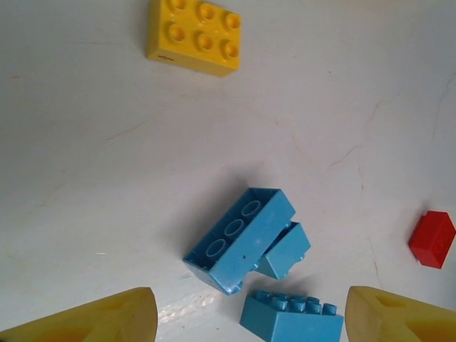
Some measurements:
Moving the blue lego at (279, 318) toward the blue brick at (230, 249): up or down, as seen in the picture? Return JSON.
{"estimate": "up"}
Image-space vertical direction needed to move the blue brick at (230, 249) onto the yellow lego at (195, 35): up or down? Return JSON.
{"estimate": "up"}
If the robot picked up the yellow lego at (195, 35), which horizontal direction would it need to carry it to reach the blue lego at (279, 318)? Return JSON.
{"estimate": "right"}
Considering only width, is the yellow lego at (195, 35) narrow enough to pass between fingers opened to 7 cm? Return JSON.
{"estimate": true}
